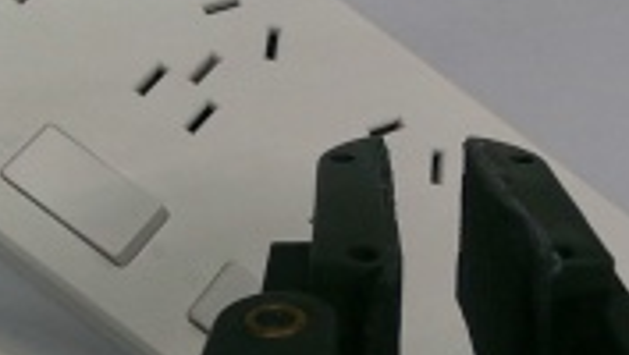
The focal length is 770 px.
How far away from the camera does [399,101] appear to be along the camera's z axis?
0.168 metres

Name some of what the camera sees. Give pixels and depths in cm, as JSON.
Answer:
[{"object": "white power strip", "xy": [101, 94], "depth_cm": 15.8}, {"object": "switch", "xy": [83, 193], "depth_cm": 14.9}]

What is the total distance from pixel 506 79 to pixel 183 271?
10.3cm

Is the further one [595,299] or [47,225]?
[47,225]

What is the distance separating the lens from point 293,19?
17.1 cm

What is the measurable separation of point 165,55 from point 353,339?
10.0 centimetres

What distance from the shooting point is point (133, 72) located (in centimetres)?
16.1

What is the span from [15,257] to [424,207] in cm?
8.0

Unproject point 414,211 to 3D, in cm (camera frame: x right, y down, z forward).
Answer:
(2.1, 0.7, 15.9)

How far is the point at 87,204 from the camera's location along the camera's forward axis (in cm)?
14.8

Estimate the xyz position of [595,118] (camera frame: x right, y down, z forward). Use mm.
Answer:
(75, -16, 202)

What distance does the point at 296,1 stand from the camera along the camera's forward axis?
0.566ft

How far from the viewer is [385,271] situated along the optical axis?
3.09 inches

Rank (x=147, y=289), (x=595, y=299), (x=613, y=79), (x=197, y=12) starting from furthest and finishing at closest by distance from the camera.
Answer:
1. (x=613, y=79)
2. (x=197, y=12)
3. (x=147, y=289)
4. (x=595, y=299)

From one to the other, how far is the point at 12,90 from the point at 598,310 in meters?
0.122

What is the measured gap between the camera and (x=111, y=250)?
0.475ft

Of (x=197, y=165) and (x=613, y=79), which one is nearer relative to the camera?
(x=197, y=165)

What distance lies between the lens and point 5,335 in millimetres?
163
